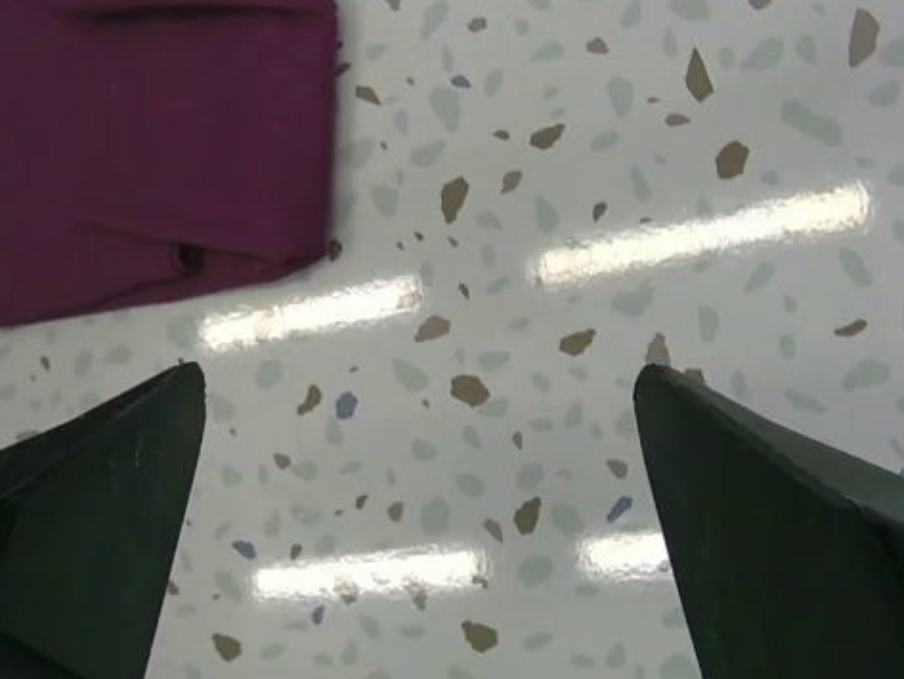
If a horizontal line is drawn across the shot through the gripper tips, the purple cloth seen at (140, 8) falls above it.
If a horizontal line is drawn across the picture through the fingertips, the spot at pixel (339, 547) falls below it.
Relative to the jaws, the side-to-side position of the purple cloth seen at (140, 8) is 164 millimeters left.
